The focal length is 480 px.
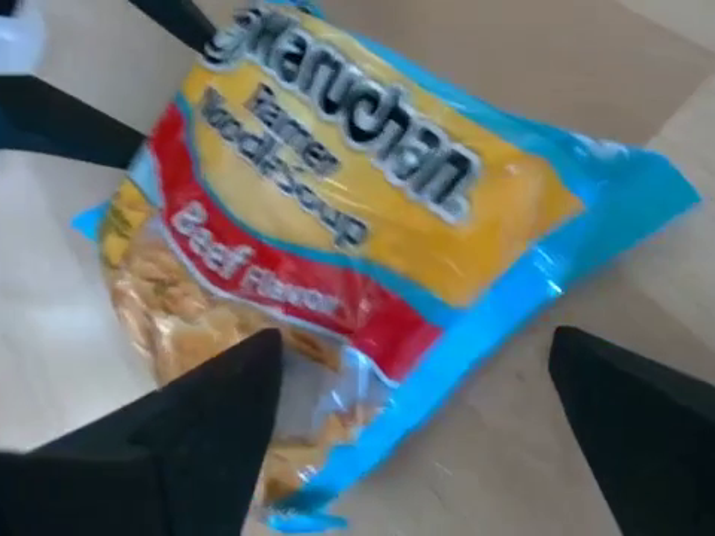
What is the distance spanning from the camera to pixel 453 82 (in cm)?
12.1

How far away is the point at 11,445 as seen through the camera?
218 mm

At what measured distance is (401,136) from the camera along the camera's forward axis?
9.1cm

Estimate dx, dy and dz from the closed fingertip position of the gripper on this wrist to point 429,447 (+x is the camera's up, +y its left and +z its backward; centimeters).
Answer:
(-2.4, -0.1, -0.5)

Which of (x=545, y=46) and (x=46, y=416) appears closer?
(x=545, y=46)

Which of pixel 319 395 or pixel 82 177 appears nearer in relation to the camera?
pixel 319 395

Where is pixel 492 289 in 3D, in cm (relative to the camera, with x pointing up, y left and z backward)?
(-0.4, -2.4, -8.4)

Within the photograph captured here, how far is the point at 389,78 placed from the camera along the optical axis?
9.4 centimetres

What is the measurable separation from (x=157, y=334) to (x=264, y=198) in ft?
0.143

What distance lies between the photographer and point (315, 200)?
0.323 feet

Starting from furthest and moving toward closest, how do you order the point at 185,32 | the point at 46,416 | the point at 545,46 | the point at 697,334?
the point at 46,416 > the point at 185,32 > the point at 545,46 > the point at 697,334

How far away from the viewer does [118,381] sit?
18.1 centimetres

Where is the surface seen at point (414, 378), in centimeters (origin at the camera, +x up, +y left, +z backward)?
(-2.1, -1.1, -8.9)

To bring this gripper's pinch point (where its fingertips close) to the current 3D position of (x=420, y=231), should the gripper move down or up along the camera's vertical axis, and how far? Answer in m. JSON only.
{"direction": "up", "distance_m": 0.025}

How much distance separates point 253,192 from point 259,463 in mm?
57

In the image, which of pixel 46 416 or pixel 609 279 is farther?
pixel 46 416

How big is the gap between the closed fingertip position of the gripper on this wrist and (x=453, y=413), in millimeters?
17

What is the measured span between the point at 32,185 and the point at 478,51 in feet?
0.729

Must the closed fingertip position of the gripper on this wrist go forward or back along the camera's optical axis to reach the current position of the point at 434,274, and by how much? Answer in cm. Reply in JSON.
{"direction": "back", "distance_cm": 2.1}

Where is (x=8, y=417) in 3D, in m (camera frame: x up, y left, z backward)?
(-0.067, 0.157, -0.223)

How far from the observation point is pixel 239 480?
6.7 cm

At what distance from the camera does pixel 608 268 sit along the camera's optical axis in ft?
0.316

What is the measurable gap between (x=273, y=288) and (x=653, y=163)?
0.080 meters

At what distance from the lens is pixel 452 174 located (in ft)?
0.284

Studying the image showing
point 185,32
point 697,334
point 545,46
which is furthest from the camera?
point 185,32

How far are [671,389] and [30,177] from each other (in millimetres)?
274
